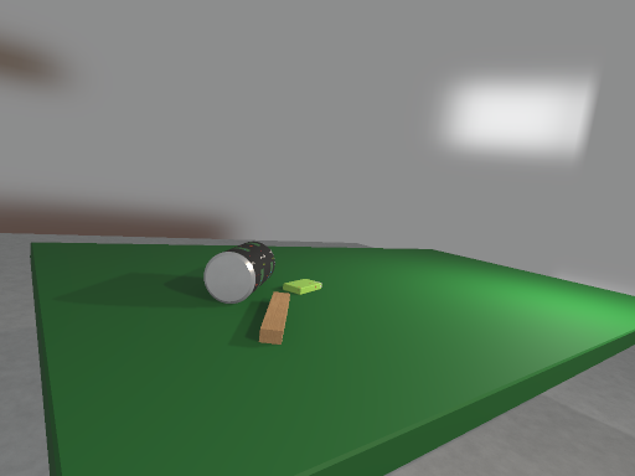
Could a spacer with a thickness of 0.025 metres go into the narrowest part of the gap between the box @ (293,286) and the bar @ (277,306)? Yes.
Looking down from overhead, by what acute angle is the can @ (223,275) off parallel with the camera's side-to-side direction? 84 degrees.
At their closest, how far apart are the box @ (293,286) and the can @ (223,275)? 0.023 metres.
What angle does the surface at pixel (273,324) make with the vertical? 89 degrees.
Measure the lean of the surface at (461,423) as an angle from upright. 0 degrees.
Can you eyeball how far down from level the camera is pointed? 7 degrees.
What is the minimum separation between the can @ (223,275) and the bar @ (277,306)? 0.021 metres.
